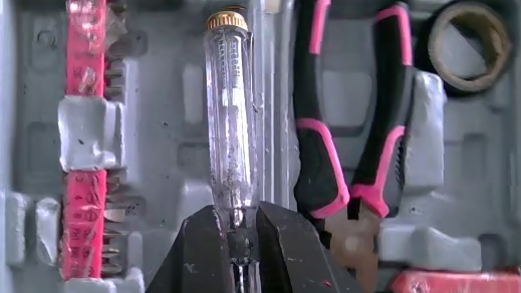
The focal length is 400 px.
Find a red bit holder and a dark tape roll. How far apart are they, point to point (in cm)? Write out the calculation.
Red bit holder: at (85, 195), depth ~ 16.6 cm
Dark tape roll: at (476, 17), depth ~ 18.8 cm
Difference across the image ~ 19.8 cm
Depth difference = 18.8 - 16.6 = 2.2 cm
Total distance = sqrt(difference across the image**2 + depth difference**2) = sqrt(19.8**2 + 2.2**2) = 19.9 cm
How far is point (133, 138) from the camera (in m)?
0.178
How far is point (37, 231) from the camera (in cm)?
16.5
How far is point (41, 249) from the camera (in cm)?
16.5
